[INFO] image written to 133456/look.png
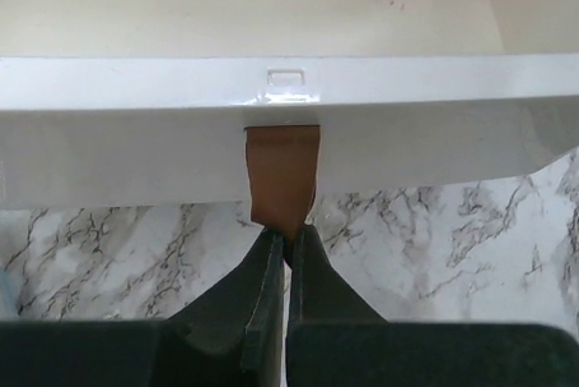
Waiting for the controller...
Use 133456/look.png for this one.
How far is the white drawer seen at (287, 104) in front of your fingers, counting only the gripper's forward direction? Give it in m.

0.008 m

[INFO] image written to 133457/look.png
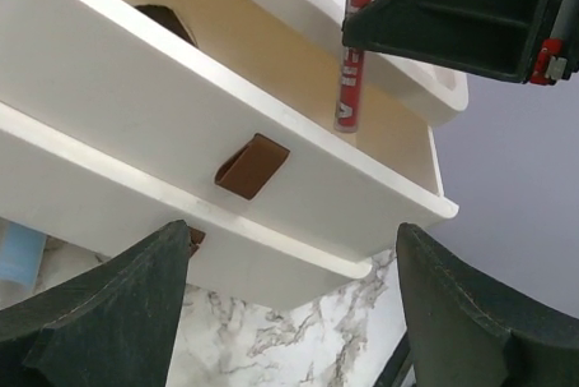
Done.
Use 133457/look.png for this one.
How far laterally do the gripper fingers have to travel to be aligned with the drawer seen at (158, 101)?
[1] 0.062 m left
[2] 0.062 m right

[1] 0.062 m left

